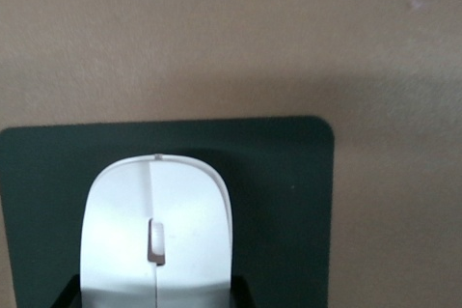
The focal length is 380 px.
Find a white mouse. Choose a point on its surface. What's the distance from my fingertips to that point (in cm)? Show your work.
Where the fingertips would meet: pixel (158, 306), depth ≈ 16.4 cm
White mouse: pixel (155, 253), depth ≈ 14.2 cm
Ahead = object depth − fingertip depth = 14.2 − 16.4 = -2.2 cm
Right of the fingertips ≈ 0.1 cm
Down from the fingertips ≈ -2.9 cm
Straight-line distance = √(ahead² + right² + down²) = √((-2.2)² + 0.1² + (-2.9)²) = 3.6 cm
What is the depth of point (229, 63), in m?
0.17
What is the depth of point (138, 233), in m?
0.14
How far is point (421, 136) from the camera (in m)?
0.16
